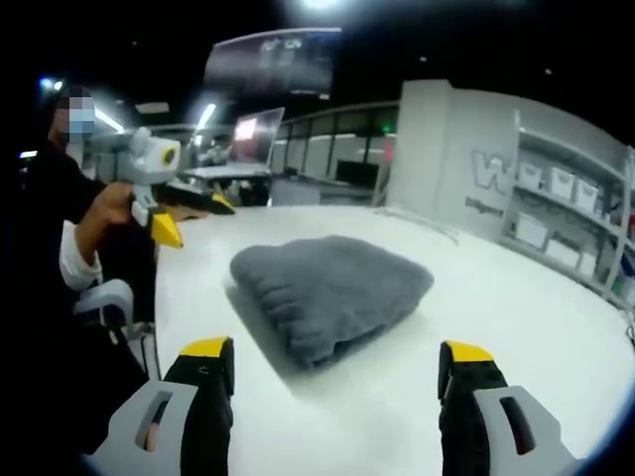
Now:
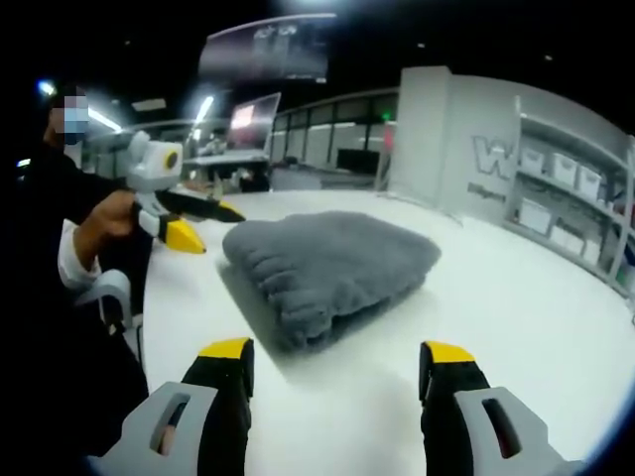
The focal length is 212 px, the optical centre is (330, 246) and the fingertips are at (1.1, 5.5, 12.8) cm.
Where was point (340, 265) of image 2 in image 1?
[341, 295]
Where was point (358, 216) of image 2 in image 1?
[357, 243]
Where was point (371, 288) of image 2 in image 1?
[369, 317]
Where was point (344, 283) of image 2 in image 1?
[346, 313]
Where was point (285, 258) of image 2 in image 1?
[291, 287]
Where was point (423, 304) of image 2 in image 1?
[417, 326]
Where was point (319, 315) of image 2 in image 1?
[324, 342]
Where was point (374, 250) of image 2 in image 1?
[372, 280]
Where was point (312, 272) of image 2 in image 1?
[316, 302]
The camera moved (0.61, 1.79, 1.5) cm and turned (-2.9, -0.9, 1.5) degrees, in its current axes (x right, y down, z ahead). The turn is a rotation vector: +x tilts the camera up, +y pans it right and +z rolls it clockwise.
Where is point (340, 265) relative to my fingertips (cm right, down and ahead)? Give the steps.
Match in image 1: (341, 295)
Lens distortion: too large to triangulate
Depth by eye ≈ 15.6 cm
Right of the camera = (x − centre x) × depth ÷ focal length = (340 − 330) × 15.6 ÷ 212 = 0.7 cm
Down from the camera = (y − centre y) × depth ÷ focal length = (265 − 246) × 15.6 ÷ 212 = 1.4 cm
From the fingertips = (right, down, depth) − fingertips = (0.7, 1.4, 15.6) − (1.1, 5.5, 12.8) = (-0.4, -4.1, 2.8) cm
Between the fingers? no
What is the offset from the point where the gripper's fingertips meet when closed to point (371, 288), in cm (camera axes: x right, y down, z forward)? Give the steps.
Match in image 1: (369, 317)
Lens distortion: too large to triangulate
Depth by eye ≈ 14.8 cm
Right of the camera = (x − centre x) × depth ÷ focal length = (371 − 330) × 14.8 ÷ 212 = 2.9 cm
Down from the camera = (y − centre y) × depth ÷ focal length = (288 − 246) × 14.8 ÷ 212 = 2.9 cm
From the fingertips = (right, down, depth) − fingertips = (2.9, 2.9, 14.8) − (1.1, 5.5, 12.8) = (1.8, -2.6, 2.0) cm
Between the fingers? no
